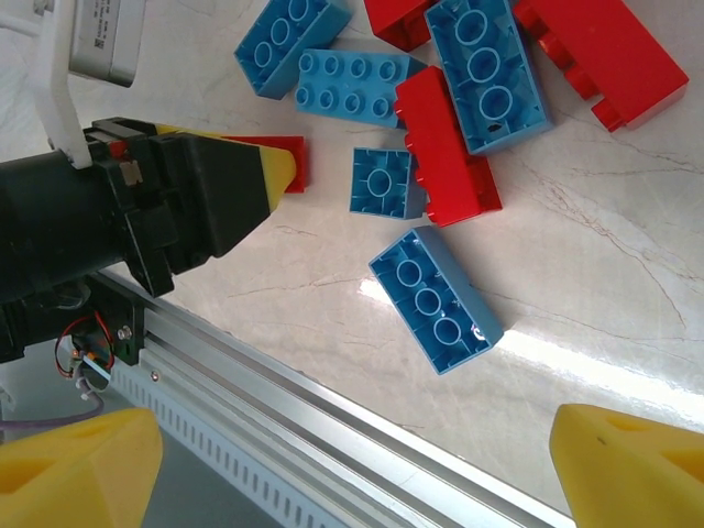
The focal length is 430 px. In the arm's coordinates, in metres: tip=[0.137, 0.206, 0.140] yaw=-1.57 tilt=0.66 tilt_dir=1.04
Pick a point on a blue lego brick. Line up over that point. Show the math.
Blue lego brick: pixel (292, 26)
Going straight down, the gripper lands at: (510, 305)
Offset right in the picture ≈ -0.108 m
Offset up in the picture ≈ 0.139 m
Picture right, in the arm's axes = (cos(yaw), sin(yaw)) = (cos(-1.57), sin(-1.57)) = (0.001, -1.000)
Picture up, in the arm's axes = (-sin(yaw), cos(yaw)) = (1.000, 0.001)
Move = offset right × picture right + offset up × picture up = -0.108 × (0.001, -1.000) + 0.139 × (1.000, 0.001) = (0.139, 0.108) m
Target = tip + move = (0.137, 0.206) + (0.139, 0.108) = (0.276, 0.314) m
Length of the move = √(0.139² + 0.108²) = 0.176 m
Lined up before the move (within 0.02 m)? 0.176 ≥ 0.02, so no
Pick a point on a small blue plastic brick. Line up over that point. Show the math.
Small blue plastic brick: pixel (446, 314)
Going straight down, the gripper lands at: (510, 305)
Offset right in the picture ≈ -0.025 m
Offset up in the picture ≈ -0.004 m
Picture right, in the arm's axes = (cos(yaw), sin(yaw)) = (cos(-1.57), sin(-1.57)) = (0.001, -1.000)
Picture up, in the arm's axes = (-sin(yaw), cos(yaw)) = (1.000, 0.001)
Move = offset right × picture right + offset up × picture up = -0.025 × (0.001, -1.000) + (-0.004) × (1.000, 0.001) = (-0.004, 0.025) m
Target = tip + move = (0.137, 0.206) + (-0.004, 0.025) = (0.133, 0.231) m
Length of the move = √((-0.004)² + 0.025²) = 0.025 m
Lined up before the move (within 0.02 m)? 0.025 ≥ 0.02, so no
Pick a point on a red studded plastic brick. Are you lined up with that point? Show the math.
Red studded plastic brick: pixel (455, 178)
Going straight down, the gripper lands at: (510, 305)
Offset right in the picture ≈ -0.016 m
Offset up in the picture ≈ 0.057 m
Picture right, in the arm's axes = (cos(yaw), sin(yaw)) = (cos(-1.57), sin(-1.57)) = (0.001, -1.000)
Picture up, in the arm's axes = (-sin(yaw), cos(yaw)) = (1.000, 0.001)
Move = offset right × picture right + offset up × picture up = -0.016 × (0.001, -1.000) + 0.057 × (1.000, 0.001) = (0.057, 0.016) m
Target = tip + move = (0.137, 0.206) + (0.057, 0.016) = (0.194, 0.222) m
Length of the move = √(0.057² + 0.016²) = 0.059 m
Lined up (within 0.02 m)? 0.059 ≥ 0.02, so no
